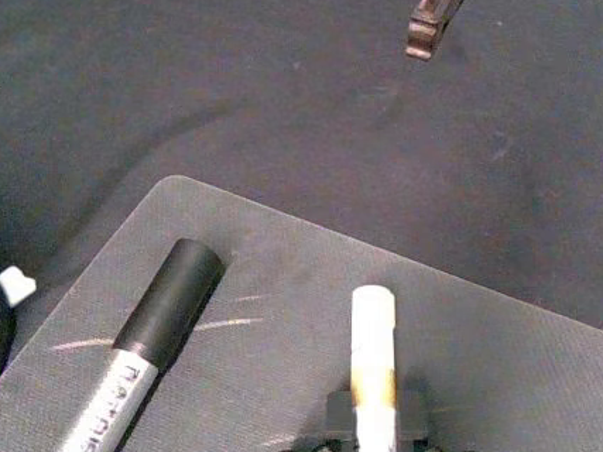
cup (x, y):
not found
the spot at 230,187 depth:
9.7 inches
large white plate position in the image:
not in this picture
point-to-point distance the spot at 41,2–the spot at 479,75:
10.0 inches
the white marker seen at 369,343 z distance from camera:
7.3 inches
